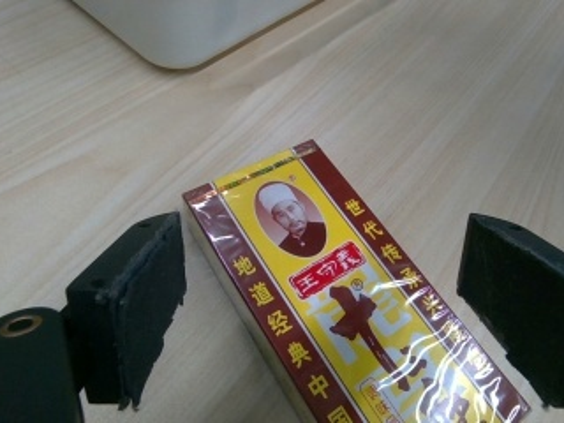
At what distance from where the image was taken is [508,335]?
0.08 meters

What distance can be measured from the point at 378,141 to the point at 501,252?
123 mm

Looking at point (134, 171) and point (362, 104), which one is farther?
point (362, 104)

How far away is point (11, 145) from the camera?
0.549 ft

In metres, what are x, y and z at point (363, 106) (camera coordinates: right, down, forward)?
(0.045, -0.057, 0.208)

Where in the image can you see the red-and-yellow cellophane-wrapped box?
(339, 309)

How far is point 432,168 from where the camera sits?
0.631 feet

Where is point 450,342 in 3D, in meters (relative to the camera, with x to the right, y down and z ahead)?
(0.055, 0.043, 0.122)

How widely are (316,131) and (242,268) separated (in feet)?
0.31

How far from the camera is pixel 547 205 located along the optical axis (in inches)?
7.47

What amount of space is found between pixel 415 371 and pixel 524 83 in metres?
0.21

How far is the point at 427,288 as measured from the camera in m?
0.13

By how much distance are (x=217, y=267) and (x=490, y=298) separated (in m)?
0.09

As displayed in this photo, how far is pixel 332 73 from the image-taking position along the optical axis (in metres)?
0.22

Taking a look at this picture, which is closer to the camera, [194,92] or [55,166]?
[55,166]

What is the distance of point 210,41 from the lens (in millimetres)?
187

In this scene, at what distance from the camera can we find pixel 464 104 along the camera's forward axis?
0.722 feet

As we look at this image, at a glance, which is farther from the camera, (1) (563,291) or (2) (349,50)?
(2) (349,50)
